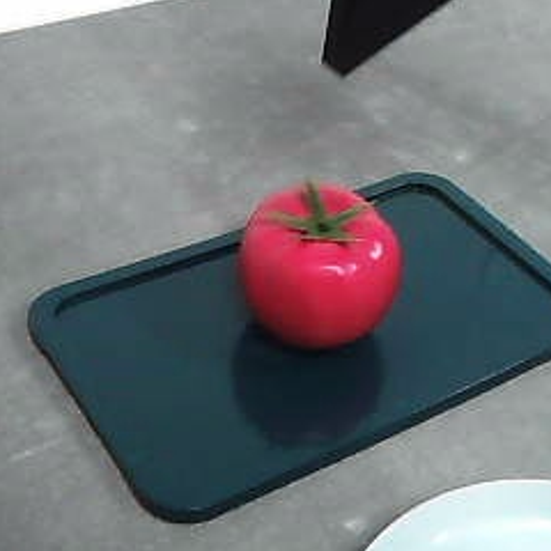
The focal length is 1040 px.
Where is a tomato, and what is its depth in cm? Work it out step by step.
Position in the image: (315, 258)
Endpoints: (320, 184), (320, 347)
Size in the image = 347 − 184 = 163 px
Physical size ≈ 8.3 cm
Distance = focal length × physical size / size in the image = 1040 × 8.3 / 163 = 53.0 cm
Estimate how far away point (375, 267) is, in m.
0.50
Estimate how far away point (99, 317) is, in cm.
53.1
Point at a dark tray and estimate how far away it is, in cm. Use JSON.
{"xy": [214, 414], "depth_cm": 48.8}
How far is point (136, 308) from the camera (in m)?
0.54
